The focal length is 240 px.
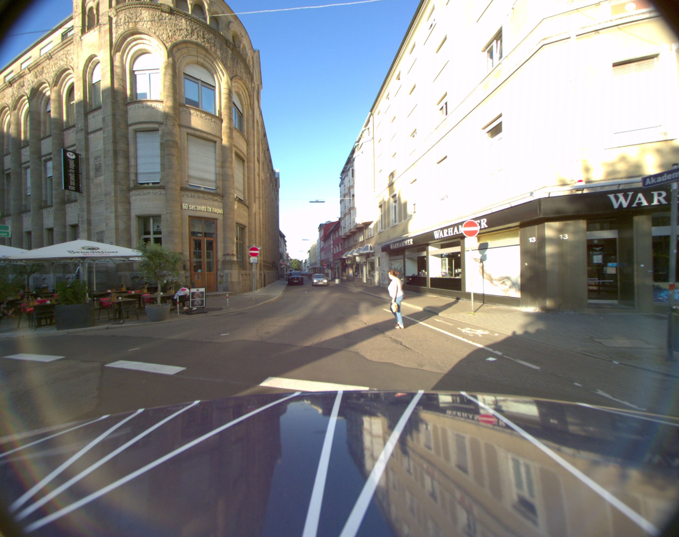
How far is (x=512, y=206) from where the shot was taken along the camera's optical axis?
25.2 ft

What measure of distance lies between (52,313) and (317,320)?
28.8ft

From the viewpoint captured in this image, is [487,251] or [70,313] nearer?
[70,313]

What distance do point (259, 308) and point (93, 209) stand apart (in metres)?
14.3

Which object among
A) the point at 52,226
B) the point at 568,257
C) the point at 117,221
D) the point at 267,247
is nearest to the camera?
the point at 568,257

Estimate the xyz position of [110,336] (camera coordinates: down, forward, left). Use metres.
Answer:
(1.98, 7.29, 7.05)

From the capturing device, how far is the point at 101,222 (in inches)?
619

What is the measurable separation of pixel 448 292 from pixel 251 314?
9886 millimetres

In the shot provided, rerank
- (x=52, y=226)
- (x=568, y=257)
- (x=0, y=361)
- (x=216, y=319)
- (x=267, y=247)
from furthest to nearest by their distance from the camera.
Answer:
(x=267, y=247) → (x=52, y=226) → (x=216, y=319) → (x=568, y=257) → (x=0, y=361)

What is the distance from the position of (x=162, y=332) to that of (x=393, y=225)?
16.5m

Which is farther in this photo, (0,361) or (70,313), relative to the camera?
(70,313)

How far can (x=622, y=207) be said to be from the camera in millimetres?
6550

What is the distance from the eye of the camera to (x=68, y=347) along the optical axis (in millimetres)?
6179

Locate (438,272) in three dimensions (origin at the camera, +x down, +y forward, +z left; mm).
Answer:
(87, 14499, -5924)

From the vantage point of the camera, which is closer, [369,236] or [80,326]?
[80,326]

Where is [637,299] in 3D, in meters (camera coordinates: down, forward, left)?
(0.82, 6.87, -8.55)

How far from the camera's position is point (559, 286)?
7511 millimetres

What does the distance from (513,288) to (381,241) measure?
14410 mm

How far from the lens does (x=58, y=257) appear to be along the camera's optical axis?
764 centimetres

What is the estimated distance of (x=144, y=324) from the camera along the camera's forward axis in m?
9.03

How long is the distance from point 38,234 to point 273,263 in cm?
2317

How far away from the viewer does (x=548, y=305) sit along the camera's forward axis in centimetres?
762

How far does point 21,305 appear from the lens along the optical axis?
9126 millimetres
